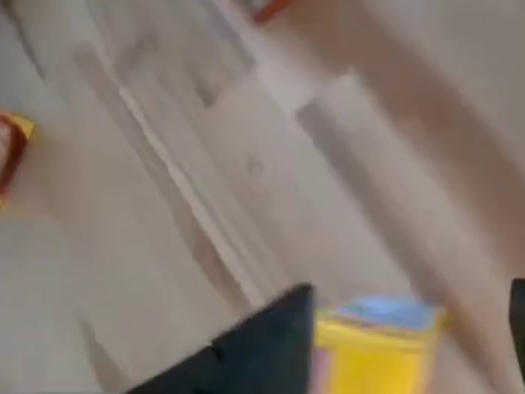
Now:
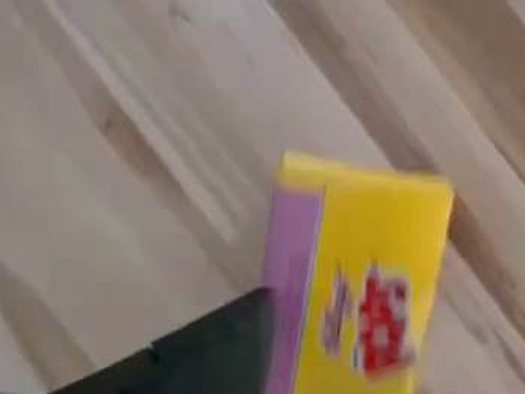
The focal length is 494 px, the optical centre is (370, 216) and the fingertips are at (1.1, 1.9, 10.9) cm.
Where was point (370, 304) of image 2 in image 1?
out of view
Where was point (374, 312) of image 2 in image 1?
out of view
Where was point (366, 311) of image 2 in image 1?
out of view
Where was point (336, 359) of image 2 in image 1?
out of view
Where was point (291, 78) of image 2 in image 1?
[339, 219]
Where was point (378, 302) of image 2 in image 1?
out of view
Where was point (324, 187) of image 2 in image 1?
[338, 347]
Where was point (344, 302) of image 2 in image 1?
out of view
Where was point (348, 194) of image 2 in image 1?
[355, 353]
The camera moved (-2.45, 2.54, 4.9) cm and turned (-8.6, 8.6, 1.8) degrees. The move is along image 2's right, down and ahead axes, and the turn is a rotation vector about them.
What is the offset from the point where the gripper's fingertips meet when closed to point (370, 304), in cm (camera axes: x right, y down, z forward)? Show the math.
Same point in image 1: out of view, so can't triangulate
Estimated depth ≈ 11.6 cm
Right of the camera = (x - centre x) × depth / focal length = (370 - 370) × 11.6 / 494 = 0.0 cm
Down from the camera = (y - centre y) × depth / focal length = (304 - 216) × 11.6 / 494 = 2.1 cm
From the fingertips = (right, down, depth) - fingertips = (0.0, 2.1, 11.6) - (1.1, 1.9, 10.9) = (-1.1, 0.2, 0.7) cm
Is that point where the fingertips would close? maybe
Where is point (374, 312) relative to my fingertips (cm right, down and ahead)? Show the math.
Same point in image 1: out of view, so can't triangulate
Estimated depth ≈ 11.7 cm
Right of the camera = (x - centre x) × depth / focal length = (374 - 370) × 11.7 / 494 = 0.1 cm
Down from the camera = (y - centre y) × depth / focal length = (312 - 216) × 11.7 / 494 = 2.3 cm
From the fingertips = (right, down, depth) - fingertips = (0.1, 2.3, 11.7) - (1.1, 1.9, 10.9) = (-1.0, 0.4, 0.8) cm
Is that point where the fingertips would close? maybe
